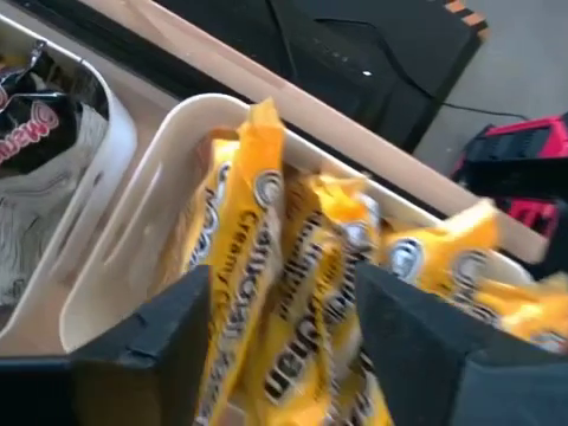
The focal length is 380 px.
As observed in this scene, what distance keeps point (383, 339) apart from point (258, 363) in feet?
0.28

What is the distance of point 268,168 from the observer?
13.9 centimetres

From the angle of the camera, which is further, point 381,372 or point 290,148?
point 290,148

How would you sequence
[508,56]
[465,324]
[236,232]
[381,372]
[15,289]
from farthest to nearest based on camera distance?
1. [508,56]
2. [15,289]
3. [236,232]
4. [381,372]
5. [465,324]

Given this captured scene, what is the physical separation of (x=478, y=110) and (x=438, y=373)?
114.4cm

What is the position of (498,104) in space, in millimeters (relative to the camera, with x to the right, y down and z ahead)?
(569, -289, 1063)

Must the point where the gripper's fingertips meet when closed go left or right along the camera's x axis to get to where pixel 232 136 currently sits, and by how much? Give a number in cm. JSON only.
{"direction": "left", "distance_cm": 2.5}

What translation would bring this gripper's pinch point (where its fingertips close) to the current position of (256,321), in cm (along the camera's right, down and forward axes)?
(-1.3, 2.5, 4.3)

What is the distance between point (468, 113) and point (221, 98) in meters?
1.05

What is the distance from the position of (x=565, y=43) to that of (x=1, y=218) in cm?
134.4

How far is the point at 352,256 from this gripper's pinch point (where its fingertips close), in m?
0.05

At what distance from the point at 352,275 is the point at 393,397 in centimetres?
6.7

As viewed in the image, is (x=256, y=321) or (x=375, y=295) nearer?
(x=375, y=295)

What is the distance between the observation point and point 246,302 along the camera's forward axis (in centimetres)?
14.7

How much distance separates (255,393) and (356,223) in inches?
3.23

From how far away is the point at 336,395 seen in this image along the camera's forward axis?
155 millimetres

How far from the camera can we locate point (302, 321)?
156 mm

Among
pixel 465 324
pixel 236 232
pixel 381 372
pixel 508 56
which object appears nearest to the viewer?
pixel 465 324

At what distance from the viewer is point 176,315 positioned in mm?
71

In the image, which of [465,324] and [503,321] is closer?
[465,324]

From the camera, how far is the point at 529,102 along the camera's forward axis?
106.9 cm

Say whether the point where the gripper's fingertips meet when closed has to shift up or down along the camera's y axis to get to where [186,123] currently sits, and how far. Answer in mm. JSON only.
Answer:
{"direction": "up", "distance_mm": 58}

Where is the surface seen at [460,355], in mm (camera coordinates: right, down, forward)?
(28, 23, 63)

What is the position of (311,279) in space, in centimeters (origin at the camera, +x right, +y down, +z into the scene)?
(1.0, 2.6, 15.2)

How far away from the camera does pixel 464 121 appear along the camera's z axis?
105.7 centimetres

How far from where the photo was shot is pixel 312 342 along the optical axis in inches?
6.12

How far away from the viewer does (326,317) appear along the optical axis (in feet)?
0.50
